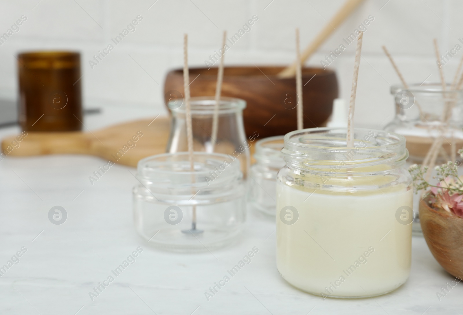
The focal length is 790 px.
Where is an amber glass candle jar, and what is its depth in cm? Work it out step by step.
Location: (50, 91)
Endpoints: (47, 51), (53, 130)
Size in the image = √((53 − 47)² + (130 − 51)²) = 79 px
True size ≈ 7.9 cm
Depth = focal length × true size ÷ size in the image = 790 × 7.9 ÷ 79 = 79.0 cm
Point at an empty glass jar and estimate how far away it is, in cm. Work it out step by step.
Location: (189, 201)
Endpoints: (133, 202), (244, 201)
Size in the image = √((244 − 133)² + (202 − 201)²) = 111 px
True size ≈ 7.5 cm
Depth = focal length × true size ÷ size in the image = 790 × 7.5 ÷ 111 = 53.4 cm
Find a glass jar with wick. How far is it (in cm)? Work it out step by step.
Location: (344, 212)
Endpoints: (341, 129), (347, 297)
Size in the image = √((347 − 341)² + (297 − 129)²) = 168 px
True size ≈ 9.6 cm
Depth = focal length × true size ÷ size in the image = 790 × 9.6 ÷ 168 = 45.1 cm
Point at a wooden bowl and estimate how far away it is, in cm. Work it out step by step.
Location: (265, 95)
Endpoints: (165, 81), (332, 104)
Size in the image = √((332 − 165)² + (104 − 81)²) = 169 px
True size ≈ 15.0 cm
Depth = focal length × true size ÷ size in the image = 790 × 15.0 ÷ 169 = 70.1 cm
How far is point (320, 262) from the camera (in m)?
0.447
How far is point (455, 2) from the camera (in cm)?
72.6
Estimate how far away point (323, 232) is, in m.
0.445
